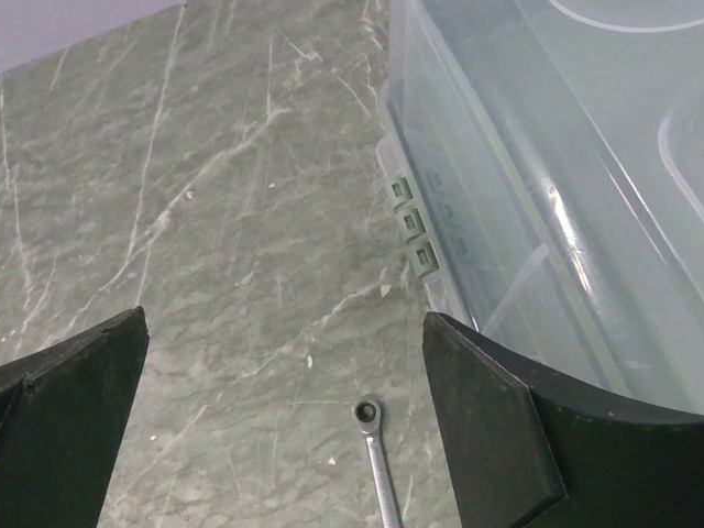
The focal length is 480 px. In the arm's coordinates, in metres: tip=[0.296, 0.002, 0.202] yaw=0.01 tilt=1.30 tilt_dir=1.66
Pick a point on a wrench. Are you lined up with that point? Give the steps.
Wrench: at (367, 409)
Where the gripper would land if it went straight down: (372, 401)
Error right in the picture ≈ -0.004 m
Error up in the picture ≈ -0.005 m
Picture right, in the arm's axes = (cos(yaw), sin(yaw)) = (cos(0.01), sin(0.01)) = (1.000, 0.010)
Picture up, in the arm's axes = (-sin(yaw), cos(yaw)) = (-0.010, 1.000)
Move = error right × picture right + error up × picture up = -0.004 × (1.000, 0.010) + (-0.005) × (-0.010, 1.000) = (-0.004, -0.005) m
Goal = tip + move = (0.296, 0.002) + (-0.004, -0.005) = (0.292, -0.003) m
Distance to move = √((-0.004)² + (-0.005)²) = 0.006 m
Lined up (within 0.02 m)? 0.006 < 0.02, so yes
